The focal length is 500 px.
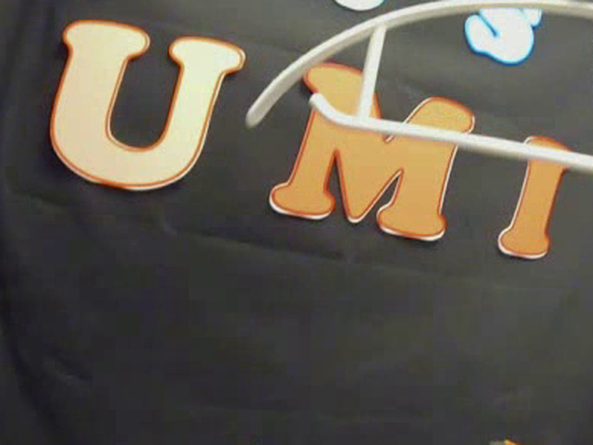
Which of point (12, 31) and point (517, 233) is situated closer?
point (12, 31)

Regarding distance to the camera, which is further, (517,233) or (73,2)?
(517,233)

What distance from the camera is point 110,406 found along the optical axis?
2.836ft

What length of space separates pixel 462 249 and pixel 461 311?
0.482ft

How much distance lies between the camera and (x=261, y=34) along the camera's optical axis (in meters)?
0.791

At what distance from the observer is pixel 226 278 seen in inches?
33.76

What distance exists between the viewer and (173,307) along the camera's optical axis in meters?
0.845

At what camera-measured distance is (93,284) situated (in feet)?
2.689

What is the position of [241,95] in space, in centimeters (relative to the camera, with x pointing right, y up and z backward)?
(-9.8, 24.4, -80.2)

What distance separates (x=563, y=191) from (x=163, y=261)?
781 mm

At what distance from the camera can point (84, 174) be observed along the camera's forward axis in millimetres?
775

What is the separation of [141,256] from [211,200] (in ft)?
0.545

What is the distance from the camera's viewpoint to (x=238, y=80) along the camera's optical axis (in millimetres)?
798

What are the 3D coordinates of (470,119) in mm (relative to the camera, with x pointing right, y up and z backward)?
(324, 225, -864)

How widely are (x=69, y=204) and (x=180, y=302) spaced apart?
0.278m

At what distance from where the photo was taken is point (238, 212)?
2.760 ft
